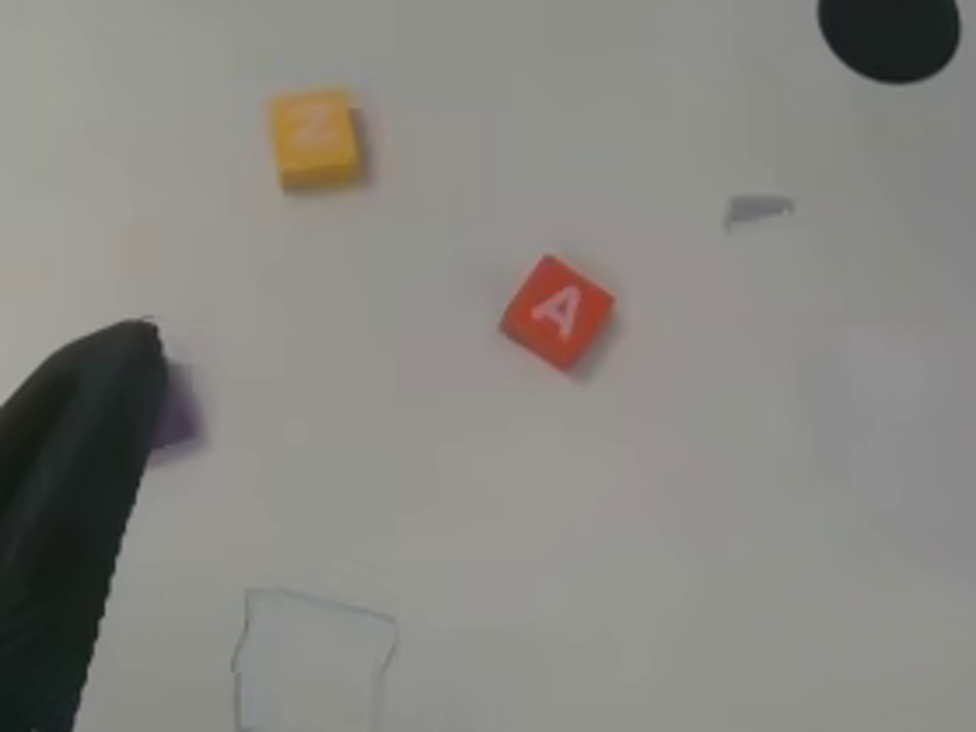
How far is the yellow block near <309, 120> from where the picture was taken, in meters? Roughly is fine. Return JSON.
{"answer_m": 0.41}
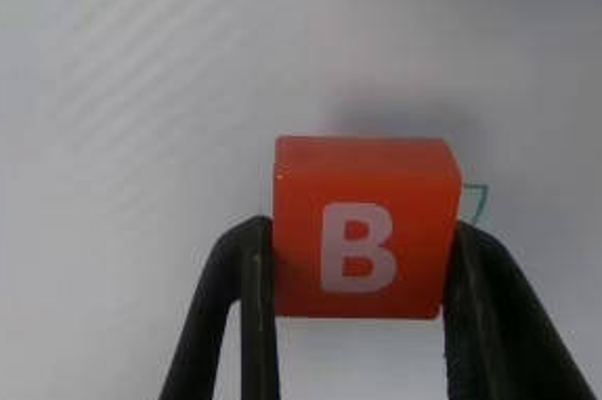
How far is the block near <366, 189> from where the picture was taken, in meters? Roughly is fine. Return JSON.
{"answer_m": 0.11}
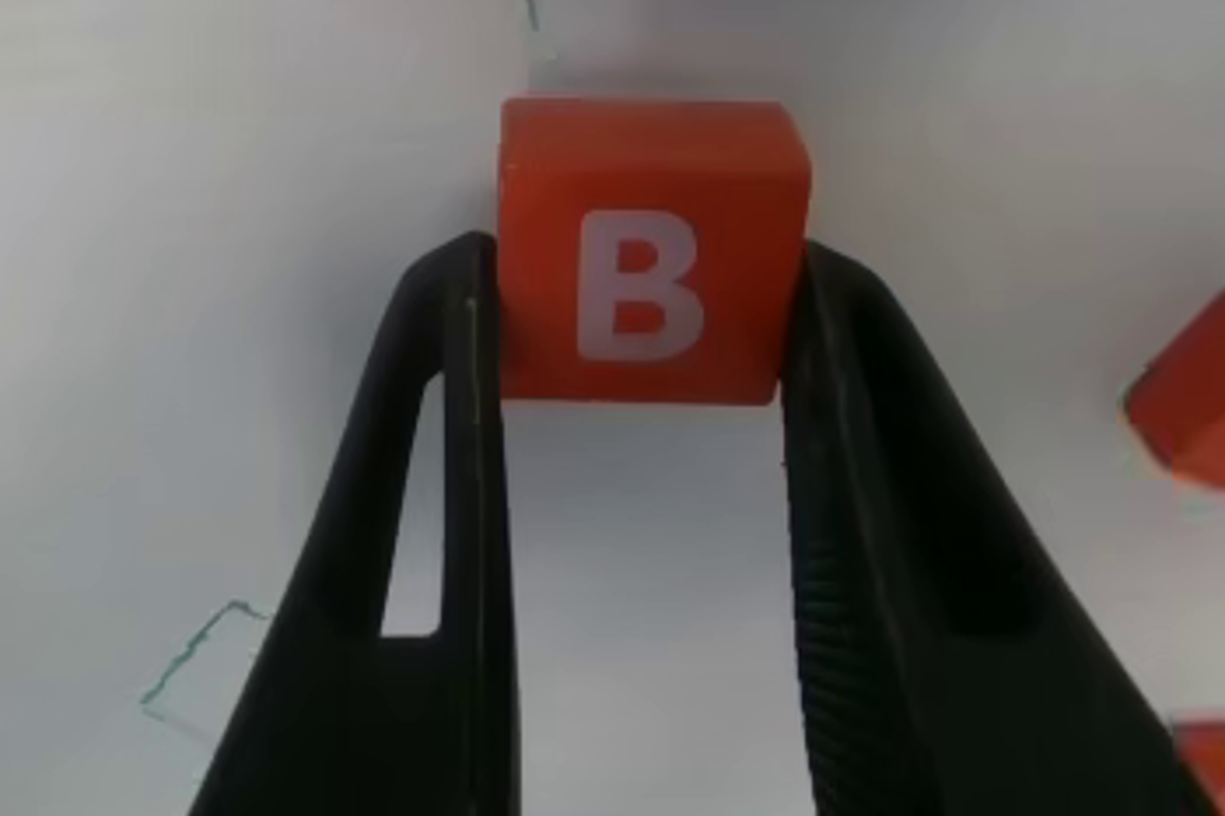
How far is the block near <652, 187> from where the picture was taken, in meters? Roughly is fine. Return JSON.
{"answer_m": 0.11}
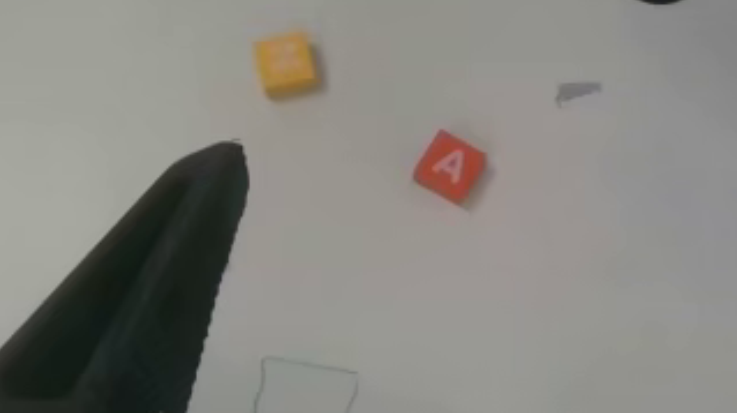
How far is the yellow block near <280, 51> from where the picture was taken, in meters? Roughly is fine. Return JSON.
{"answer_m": 0.42}
